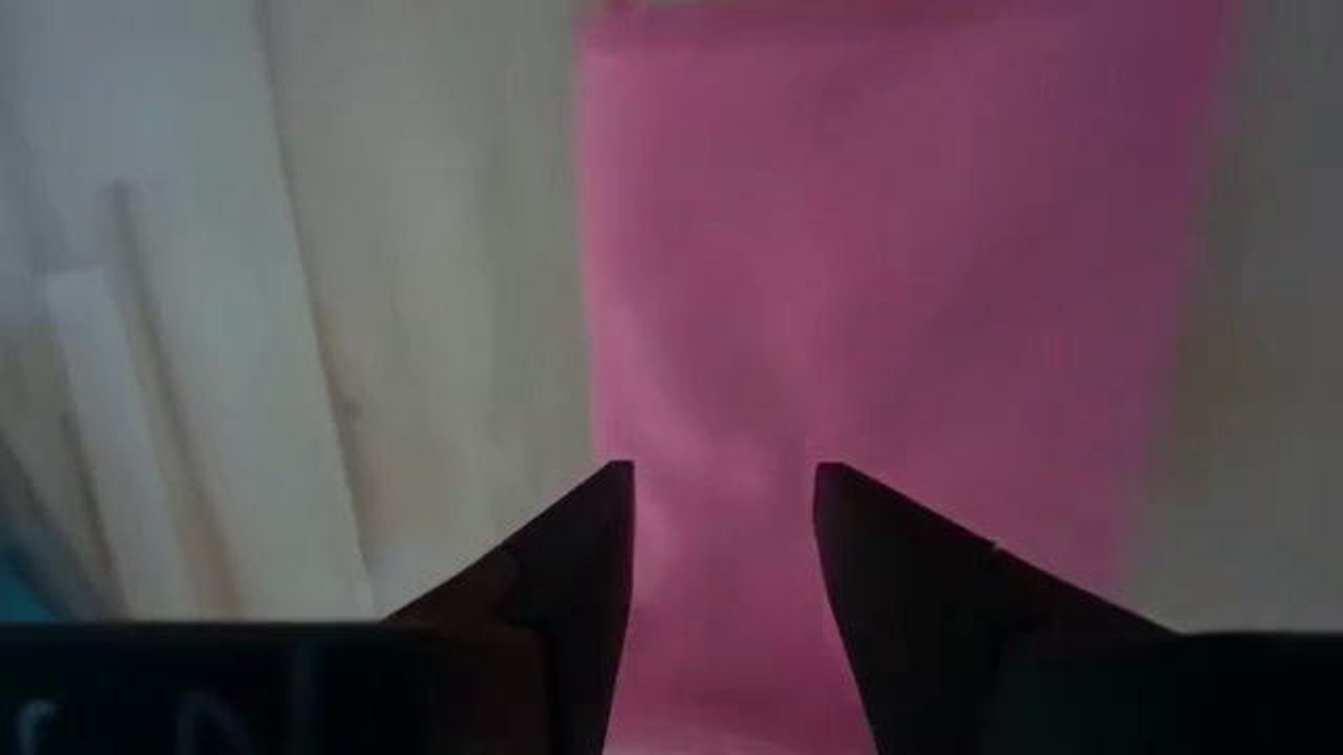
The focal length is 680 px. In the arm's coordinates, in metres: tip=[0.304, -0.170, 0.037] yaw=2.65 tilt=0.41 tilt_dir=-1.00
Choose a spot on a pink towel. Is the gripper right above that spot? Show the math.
Pink towel: pixel (892, 175)
Going straight down, the gripper lands at: (793, 442)
Error right in the image ≈ 0.019 m
Error up in the image ≈ 0.056 m
Image right, in the arm's axes = (cos(yaw), sin(yaw)) = (cos(2.65), sin(2.65)) = (-0.882, 0.472)
Image up, in the arm's axes = (-sin(yaw), cos(yaw)) = (-0.472, -0.882)
Move = error right × image right + error up × image up = 0.019 × (-0.882, 0.472) + 0.056 × (-0.472, -0.882) = (-0.043, -0.040) m
Goal = tip + move = (0.304, -0.170) + (-0.043, -0.040) = (0.261, -0.210) m
Length of the move = √((-0.043)² + (-0.040)²) = 0.059 m
Lined up (within 0.02 m)? 0.059 ≥ 0.02, so no
